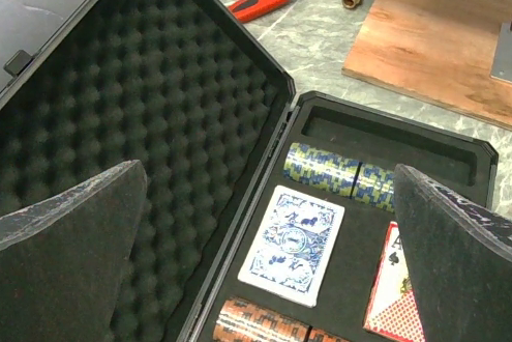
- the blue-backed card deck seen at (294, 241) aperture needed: 65 mm
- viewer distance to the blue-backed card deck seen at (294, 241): 384 mm
